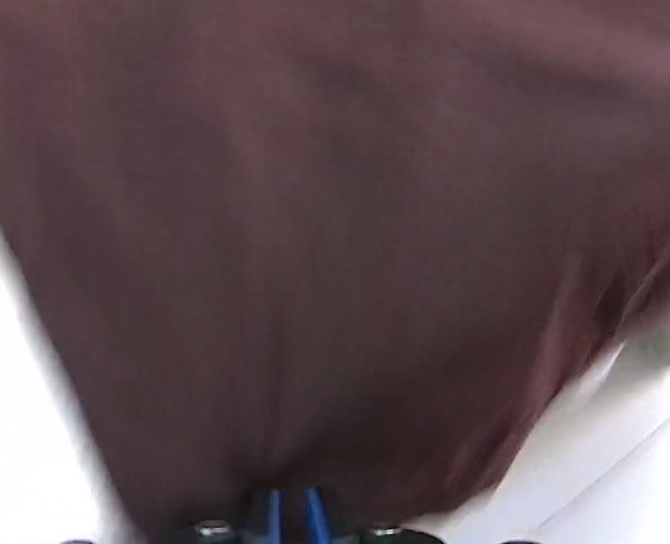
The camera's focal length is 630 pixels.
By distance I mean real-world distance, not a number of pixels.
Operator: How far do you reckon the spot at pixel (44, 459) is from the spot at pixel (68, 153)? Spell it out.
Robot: Five inches.
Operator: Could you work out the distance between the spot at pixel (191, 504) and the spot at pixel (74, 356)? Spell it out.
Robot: Two inches.
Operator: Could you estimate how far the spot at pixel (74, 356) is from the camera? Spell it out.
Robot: Seven inches.
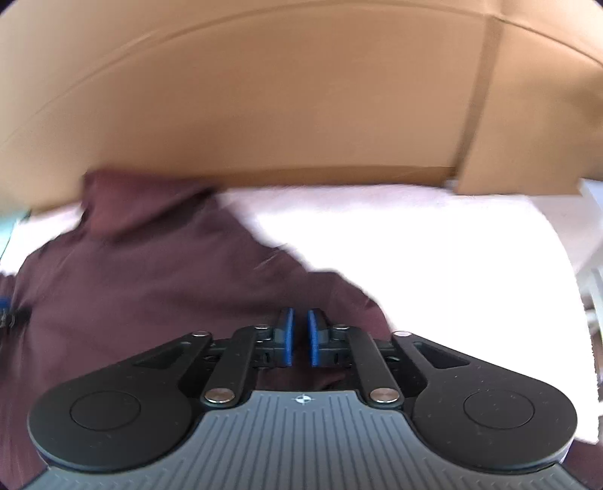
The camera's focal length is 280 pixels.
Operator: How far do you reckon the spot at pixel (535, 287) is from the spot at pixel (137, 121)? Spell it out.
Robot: Fourteen inches.
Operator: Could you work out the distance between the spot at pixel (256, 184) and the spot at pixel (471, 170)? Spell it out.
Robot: Eight inches.
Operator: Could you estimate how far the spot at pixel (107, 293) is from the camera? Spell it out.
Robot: Seven inches.
